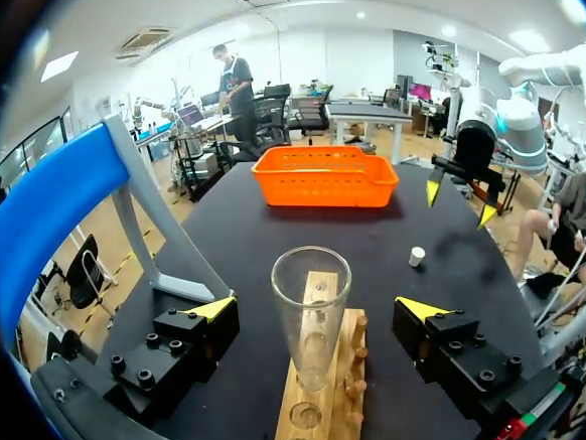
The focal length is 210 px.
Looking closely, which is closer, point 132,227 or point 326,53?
point 132,227

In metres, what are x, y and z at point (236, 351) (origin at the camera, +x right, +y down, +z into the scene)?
(-0.073, 0.160, 0.220)

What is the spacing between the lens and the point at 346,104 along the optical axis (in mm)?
1985

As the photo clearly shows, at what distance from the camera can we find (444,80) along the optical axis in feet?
4.660

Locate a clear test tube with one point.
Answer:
(310, 314)

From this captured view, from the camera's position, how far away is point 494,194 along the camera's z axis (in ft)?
0.712

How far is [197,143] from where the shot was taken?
2.534 metres

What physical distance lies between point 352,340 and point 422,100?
17.709ft

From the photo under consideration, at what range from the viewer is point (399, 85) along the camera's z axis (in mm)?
3760

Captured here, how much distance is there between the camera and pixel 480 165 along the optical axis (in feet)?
0.781

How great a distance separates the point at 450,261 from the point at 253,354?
33.4 centimetres

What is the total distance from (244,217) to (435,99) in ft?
17.759

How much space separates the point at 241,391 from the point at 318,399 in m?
0.123

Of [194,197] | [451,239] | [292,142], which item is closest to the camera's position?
[451,239]

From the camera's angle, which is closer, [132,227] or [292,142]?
[132,227]

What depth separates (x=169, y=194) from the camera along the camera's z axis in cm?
240.2

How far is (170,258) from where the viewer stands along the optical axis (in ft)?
1.191

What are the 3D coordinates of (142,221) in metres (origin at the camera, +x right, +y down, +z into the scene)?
(-1.702, 0.005, 1.972)
